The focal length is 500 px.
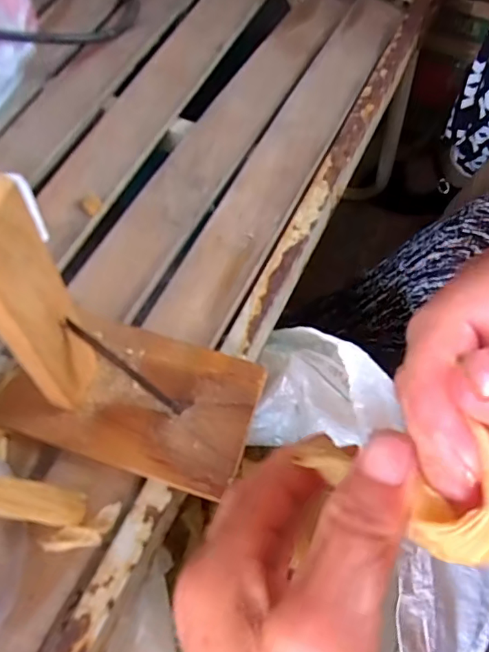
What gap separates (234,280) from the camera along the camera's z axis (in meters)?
0.423

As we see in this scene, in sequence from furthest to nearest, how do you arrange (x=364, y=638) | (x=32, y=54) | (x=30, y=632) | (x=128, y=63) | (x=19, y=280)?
(x=128, y=63) → (x=32, y=54) → (x=30, y=632) → (x=19, y=280) → (x=364, y=638)

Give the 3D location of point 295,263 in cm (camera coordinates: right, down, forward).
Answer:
(4.5, -5.0, 43.1)

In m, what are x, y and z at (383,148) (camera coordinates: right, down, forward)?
(0.219, -0.270, 0.801)

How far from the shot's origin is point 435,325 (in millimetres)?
128

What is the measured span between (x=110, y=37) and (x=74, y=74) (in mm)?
57

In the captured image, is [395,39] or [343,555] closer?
[343,555]

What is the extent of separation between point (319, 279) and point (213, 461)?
52.8 cm

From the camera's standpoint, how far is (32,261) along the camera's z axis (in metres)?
0.266

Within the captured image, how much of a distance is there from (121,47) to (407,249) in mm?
373

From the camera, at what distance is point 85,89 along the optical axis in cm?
58.3

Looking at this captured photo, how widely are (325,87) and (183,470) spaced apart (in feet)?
1.324

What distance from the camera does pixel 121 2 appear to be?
61.4 centimetres

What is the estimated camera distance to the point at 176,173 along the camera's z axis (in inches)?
19.22

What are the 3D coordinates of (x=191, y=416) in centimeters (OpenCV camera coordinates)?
(-3.7, 6.5, 35.3)

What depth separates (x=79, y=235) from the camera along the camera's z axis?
47.1 centimetres

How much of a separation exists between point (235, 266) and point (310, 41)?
1.025 ft

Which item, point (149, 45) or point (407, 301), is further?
point (149, 45)

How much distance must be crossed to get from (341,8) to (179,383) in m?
0.493

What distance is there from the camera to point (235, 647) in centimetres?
12.5

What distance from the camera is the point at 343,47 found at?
1.800ft

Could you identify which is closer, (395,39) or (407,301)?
(407,301)

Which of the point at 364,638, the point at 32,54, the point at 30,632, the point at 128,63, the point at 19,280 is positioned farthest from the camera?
the point at 128,63
